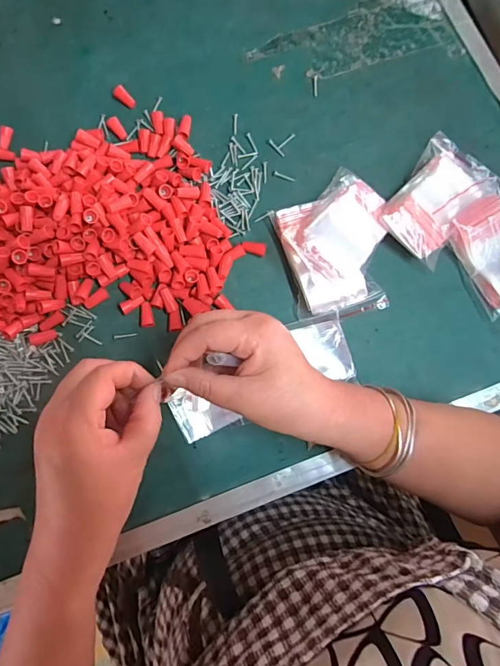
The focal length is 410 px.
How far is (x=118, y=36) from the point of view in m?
0.400

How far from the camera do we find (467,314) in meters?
0.385

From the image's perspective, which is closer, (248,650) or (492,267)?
(248,650)

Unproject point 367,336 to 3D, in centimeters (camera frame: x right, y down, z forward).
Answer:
(10.4, 0.1, 38.0)

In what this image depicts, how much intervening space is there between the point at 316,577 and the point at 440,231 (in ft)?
0.948

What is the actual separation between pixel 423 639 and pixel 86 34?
55.2cm

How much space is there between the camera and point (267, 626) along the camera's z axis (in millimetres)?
268

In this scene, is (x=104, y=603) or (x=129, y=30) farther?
(x=104, y=603)

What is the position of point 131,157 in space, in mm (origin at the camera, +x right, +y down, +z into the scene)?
(-115, -171, 380)

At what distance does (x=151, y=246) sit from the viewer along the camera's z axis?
35.6cm

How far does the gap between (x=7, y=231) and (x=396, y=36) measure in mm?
431

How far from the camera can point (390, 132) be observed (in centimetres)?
40.0

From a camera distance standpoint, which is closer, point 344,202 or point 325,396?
point 325,396

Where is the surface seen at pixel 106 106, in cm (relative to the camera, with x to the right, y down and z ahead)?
(-14.4, -22.8, 38.8)

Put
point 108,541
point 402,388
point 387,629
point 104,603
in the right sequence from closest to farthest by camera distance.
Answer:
point 387,629 < point 108,541 < point 402,388 < point 104,603

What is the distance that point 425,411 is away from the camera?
12.72 inches

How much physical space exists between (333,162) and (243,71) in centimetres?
13.2

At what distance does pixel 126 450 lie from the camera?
24.9 centimetres

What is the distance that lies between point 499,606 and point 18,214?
0.420 meters

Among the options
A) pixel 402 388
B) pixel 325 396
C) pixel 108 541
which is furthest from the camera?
pixel 402 388

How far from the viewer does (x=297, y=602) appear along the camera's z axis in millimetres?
273

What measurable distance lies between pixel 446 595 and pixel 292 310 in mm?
223

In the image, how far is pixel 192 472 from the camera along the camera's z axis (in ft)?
1.191
